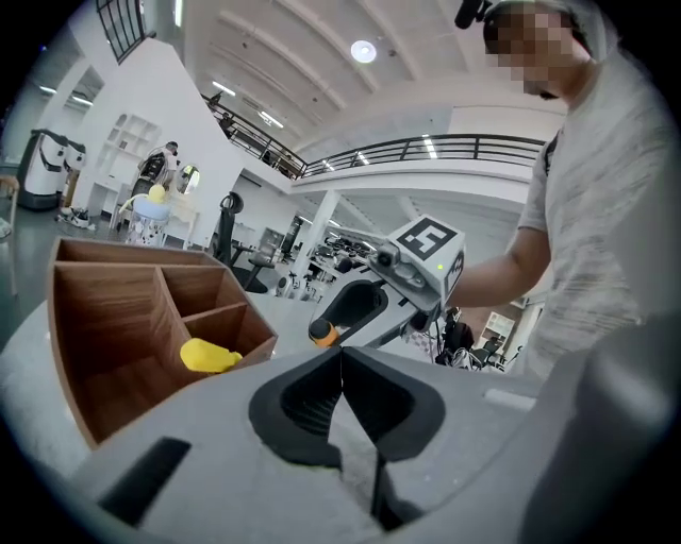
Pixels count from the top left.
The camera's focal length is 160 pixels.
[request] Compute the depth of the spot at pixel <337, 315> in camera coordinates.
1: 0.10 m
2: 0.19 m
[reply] 2
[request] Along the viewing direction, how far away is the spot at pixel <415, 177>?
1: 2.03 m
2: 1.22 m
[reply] 1
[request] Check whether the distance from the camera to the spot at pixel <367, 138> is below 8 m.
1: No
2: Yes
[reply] 2
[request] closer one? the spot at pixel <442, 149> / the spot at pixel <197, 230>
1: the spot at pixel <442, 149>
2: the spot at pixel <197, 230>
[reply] 1
